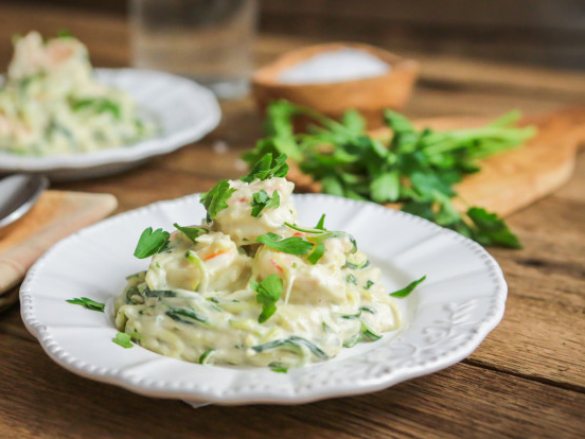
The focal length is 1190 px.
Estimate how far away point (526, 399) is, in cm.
49.6
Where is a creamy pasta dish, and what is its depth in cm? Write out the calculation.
Position in the image: (253, 282)
Opposite edges: (128, 282), (383, 286)
Span in the image = √((383 - 128)² + (286 - 282)²) = 255 px
Real span ≈ 10.6 cm
Depth = focal length · real span / span in the image = 1190 · 10.6 / 255 = 49.5 cm
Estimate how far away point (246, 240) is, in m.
0.509
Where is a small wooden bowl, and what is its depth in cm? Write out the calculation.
Position in the image: (339, 91)
Opposite edges: (252, 83), (411, 85)
Span in the image = √((411 - 252)² + (85 - 83)²) = 159 px
Real span ≈ 10.5 cm
Depth = focal length · real span / span in the image = 1190 · 10.5 / 159 = 78.6 cm
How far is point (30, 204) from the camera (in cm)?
62.5
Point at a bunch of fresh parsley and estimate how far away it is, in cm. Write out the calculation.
Position in the image: (395, 162)
Opposite edges: (266, 135), (518, 241)
Span in the image = √((518 - 266)² + (241 - 135)²) = 273 px
Real span ≈ 15.4 cm
Depth = focal length · real span / span in the image = 1190 · 15.4 / 273 = 67.1 cm
